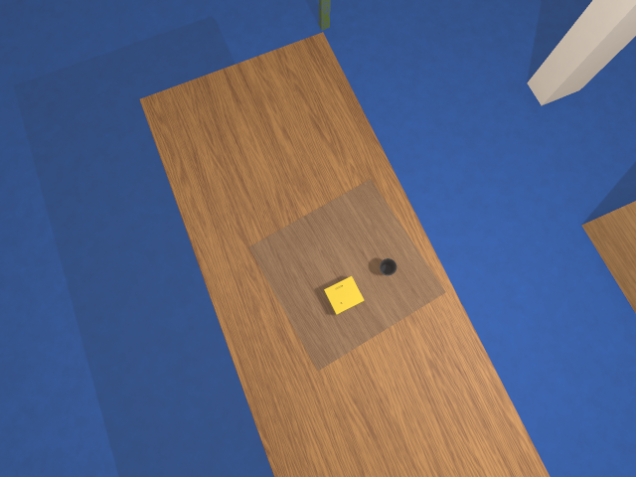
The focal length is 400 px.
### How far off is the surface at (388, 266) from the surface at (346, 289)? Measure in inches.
5

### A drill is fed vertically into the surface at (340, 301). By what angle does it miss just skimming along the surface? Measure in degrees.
90

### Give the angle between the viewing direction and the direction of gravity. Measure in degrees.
14

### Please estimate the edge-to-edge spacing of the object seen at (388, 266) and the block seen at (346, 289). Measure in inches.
3

